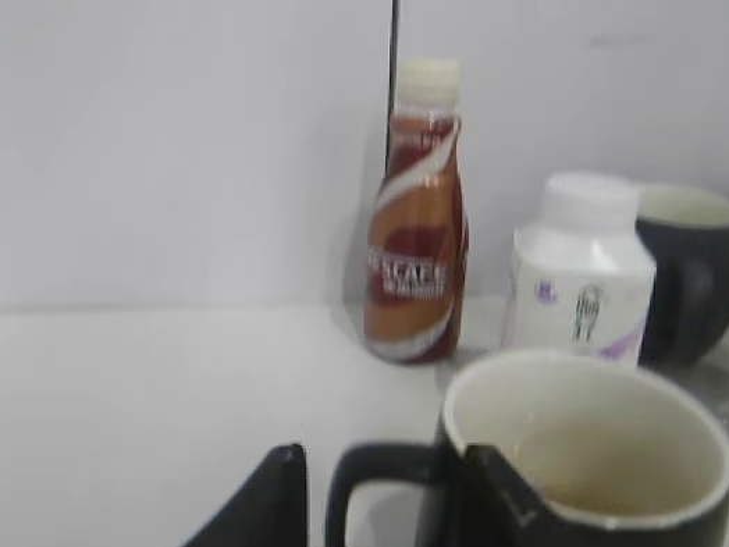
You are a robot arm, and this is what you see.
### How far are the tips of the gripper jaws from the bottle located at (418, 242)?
Roughly 9.7in

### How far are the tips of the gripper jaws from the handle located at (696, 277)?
Roughly 11.4in

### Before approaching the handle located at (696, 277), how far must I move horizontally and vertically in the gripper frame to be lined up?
Right: 6.5in, down: 1.5in

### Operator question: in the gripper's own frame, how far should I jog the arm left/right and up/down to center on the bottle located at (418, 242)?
Right: 0.9in, down: 0.9in

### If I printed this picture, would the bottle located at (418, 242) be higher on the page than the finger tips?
Yes

